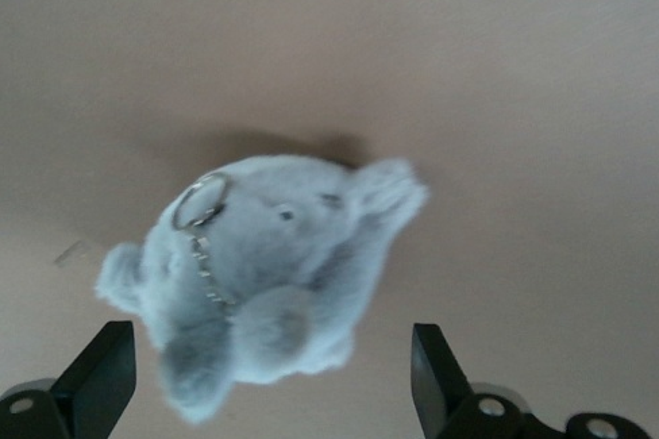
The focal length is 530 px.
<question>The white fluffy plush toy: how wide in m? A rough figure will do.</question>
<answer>0.11 meters</answer>
